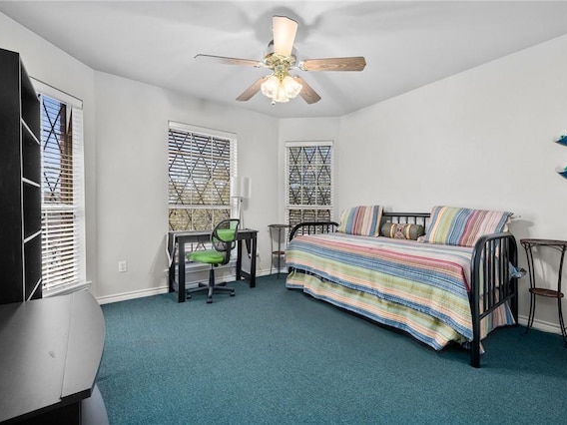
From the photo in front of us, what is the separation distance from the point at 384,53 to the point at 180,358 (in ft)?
9.65

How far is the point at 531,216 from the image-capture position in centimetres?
240

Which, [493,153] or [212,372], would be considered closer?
[212,372]

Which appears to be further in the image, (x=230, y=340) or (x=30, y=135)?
(x=230, y=340)

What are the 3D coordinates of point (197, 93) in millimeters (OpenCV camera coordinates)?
(-1042, -1446, 3495)

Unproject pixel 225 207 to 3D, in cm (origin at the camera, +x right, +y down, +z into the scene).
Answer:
(-80, -8, 394)

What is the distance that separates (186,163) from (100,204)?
1.05 meters

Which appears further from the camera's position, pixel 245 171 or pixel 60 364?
pixel 245 171

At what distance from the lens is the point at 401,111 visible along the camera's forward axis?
3461 millimetres

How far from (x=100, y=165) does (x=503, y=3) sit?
3.68 m

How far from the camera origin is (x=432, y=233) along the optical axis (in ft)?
9.20

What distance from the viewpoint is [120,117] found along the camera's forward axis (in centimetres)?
312

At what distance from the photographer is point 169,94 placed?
343 cm

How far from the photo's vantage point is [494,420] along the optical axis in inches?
52.2

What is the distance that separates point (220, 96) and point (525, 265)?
365 cm

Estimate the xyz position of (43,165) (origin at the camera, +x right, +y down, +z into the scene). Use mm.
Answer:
(-2044, -405, 2498)

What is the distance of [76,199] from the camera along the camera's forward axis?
2825 mm

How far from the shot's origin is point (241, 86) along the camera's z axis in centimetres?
326

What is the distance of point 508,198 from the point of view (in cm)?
255

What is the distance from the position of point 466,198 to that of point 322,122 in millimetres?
2289

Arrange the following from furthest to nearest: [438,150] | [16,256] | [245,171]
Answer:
[245,171]
[438,150]
[16,256]

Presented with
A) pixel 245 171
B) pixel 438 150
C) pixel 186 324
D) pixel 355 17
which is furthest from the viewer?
pixel 245 171

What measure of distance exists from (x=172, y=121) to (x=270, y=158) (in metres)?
1.44
